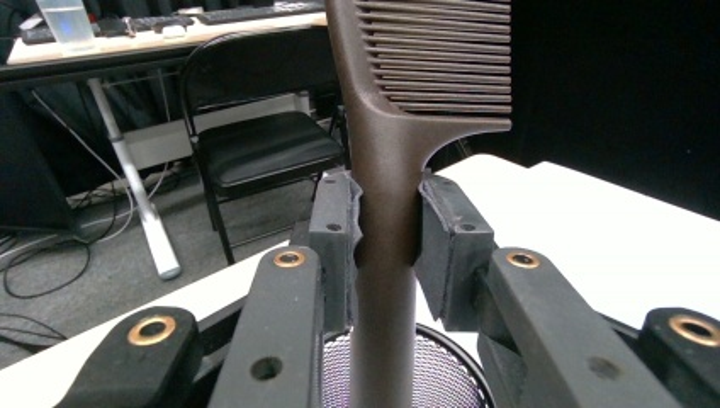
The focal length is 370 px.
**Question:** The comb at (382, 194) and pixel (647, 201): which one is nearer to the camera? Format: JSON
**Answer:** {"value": "comb at (382, 194)"}

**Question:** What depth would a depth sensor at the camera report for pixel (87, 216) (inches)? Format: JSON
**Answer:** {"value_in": 62.5}

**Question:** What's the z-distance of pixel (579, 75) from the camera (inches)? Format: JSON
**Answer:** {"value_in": 39.7}

